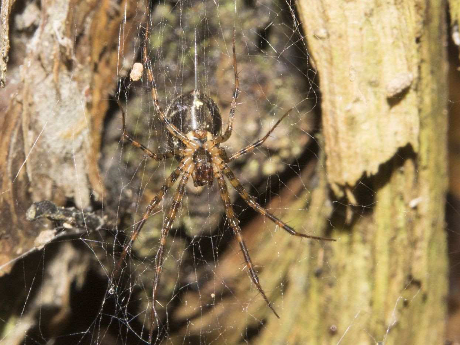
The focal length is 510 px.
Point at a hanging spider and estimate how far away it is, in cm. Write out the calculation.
Pixel: (199, 163)
Edge pixels: (149, 9), (279, 317)
Size in pixels = √((279 - 149)² + (317 - 9)²) = 334 px
Physical size ≈ 3.4 cm
Distance from the camera = focal length · physical size / size in pixels = 510 · 3.4 / 334 = 5.2 cm
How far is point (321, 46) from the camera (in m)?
0.043
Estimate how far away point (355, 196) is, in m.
0.047
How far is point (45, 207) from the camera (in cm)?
4.5
